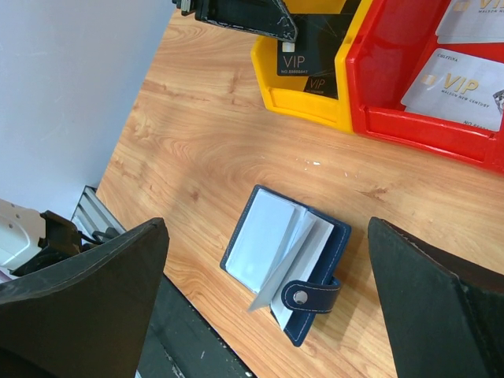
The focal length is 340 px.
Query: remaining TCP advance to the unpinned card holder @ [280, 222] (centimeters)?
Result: 11 cm
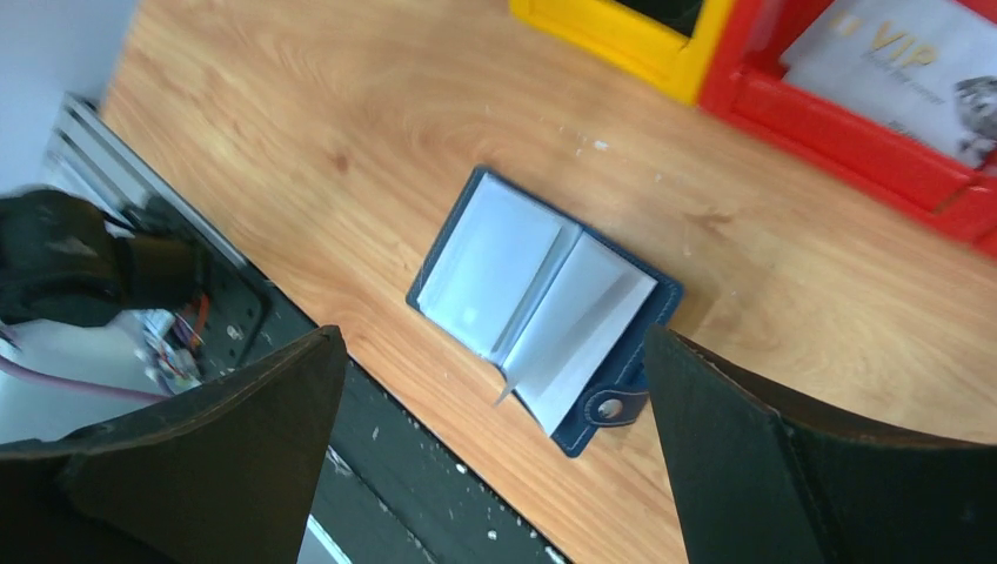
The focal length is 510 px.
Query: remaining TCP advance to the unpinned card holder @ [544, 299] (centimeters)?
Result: 9 cm
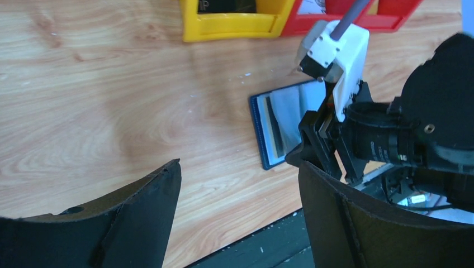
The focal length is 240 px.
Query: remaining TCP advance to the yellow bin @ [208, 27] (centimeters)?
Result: 16 cm
